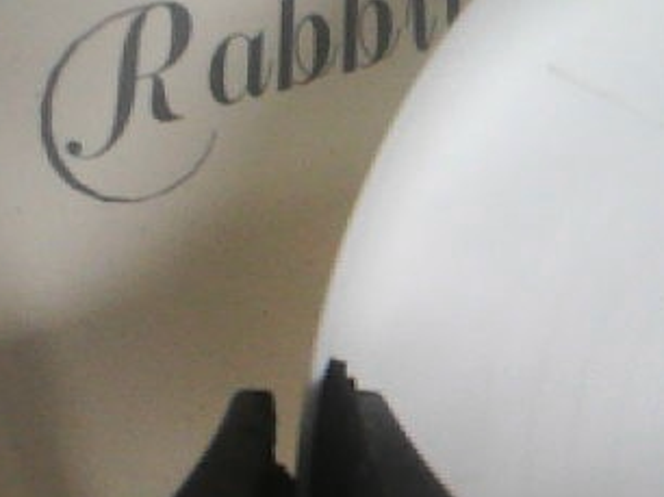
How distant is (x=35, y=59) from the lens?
0.559ft

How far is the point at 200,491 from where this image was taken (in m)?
0.098

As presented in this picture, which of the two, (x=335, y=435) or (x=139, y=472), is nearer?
(x=335, y=435)

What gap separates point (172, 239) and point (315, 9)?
49 millimetres

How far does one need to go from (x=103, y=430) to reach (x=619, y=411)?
80 mm

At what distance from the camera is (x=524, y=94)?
0.517 feet

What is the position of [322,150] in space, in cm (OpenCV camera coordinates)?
(-0.2, -1.7, 18.4)

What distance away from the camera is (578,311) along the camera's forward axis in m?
0.163

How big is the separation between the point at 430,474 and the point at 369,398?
0.065ft

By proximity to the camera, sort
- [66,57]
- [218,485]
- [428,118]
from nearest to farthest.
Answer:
1. [218,485]
2. [428,118]
3. [66,57]

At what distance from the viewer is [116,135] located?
0.566 ft

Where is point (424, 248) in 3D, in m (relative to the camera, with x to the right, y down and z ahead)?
(0.013, 0.000, 0.153)

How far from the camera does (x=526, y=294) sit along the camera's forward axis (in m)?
0.160

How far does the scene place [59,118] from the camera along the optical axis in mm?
170

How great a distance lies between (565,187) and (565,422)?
1.40 inches

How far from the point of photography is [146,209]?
0.563ft

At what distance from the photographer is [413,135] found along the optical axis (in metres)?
0.152

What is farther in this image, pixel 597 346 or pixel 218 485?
pixel 597 346

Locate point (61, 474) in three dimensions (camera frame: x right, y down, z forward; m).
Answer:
(-0.041, 0.034, 0.161)

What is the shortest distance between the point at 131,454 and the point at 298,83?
68 mm

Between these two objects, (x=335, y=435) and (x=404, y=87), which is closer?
(x=335, y=435)

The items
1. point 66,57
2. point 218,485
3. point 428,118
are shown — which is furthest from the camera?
point 66,57

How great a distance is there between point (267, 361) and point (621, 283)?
58mm
